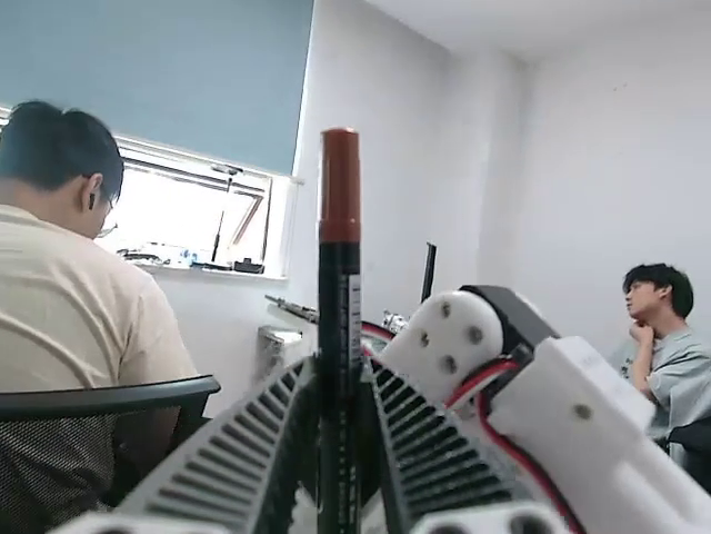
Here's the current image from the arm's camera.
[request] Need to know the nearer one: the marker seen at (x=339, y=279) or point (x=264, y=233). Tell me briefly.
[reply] The marker seen at (x=339, y=279), I think.
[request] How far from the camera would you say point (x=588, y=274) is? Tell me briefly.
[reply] Roughly 2.91 m from the viewpoint.
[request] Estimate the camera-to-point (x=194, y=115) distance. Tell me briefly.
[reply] I'd say 2.44 m.
